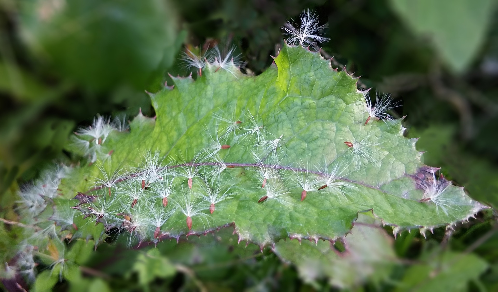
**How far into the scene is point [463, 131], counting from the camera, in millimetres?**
~153 mm

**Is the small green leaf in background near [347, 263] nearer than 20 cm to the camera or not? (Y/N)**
Y

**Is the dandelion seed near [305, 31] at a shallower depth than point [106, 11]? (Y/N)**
N

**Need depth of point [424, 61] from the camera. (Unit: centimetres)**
~14.2 cm

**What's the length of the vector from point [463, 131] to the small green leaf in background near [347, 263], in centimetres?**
~9.3 cm

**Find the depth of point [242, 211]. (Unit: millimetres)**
~90 mm

